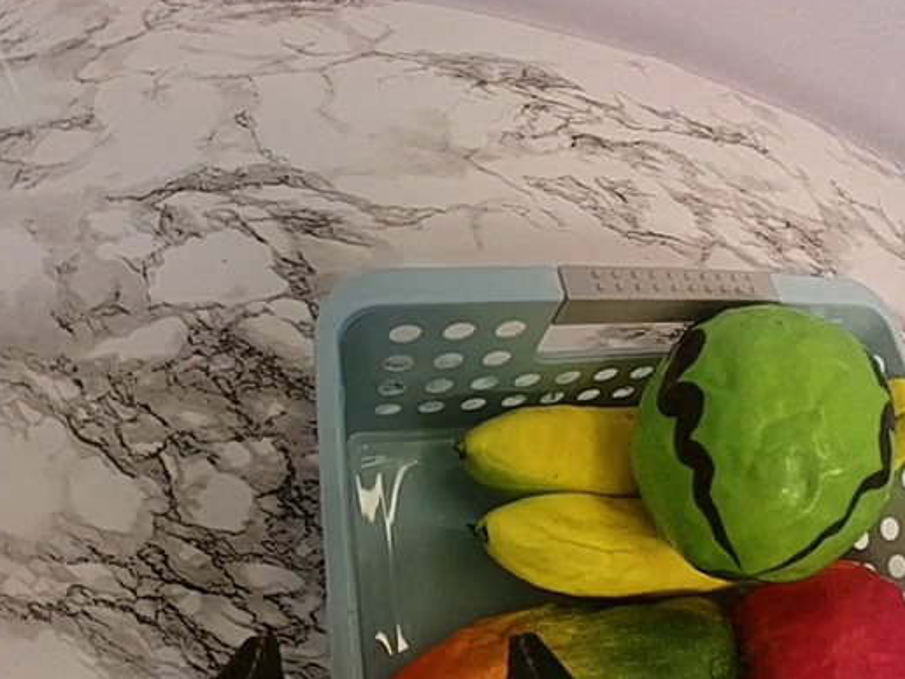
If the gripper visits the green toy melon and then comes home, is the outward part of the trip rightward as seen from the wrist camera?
yes

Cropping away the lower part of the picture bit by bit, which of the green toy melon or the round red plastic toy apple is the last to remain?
the green toy melon

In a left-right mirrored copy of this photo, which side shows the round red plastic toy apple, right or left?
left

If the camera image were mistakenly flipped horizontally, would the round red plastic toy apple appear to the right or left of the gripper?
left

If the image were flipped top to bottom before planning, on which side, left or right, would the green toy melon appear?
right

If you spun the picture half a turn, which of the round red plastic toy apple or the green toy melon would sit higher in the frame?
the round red plastic toy apple

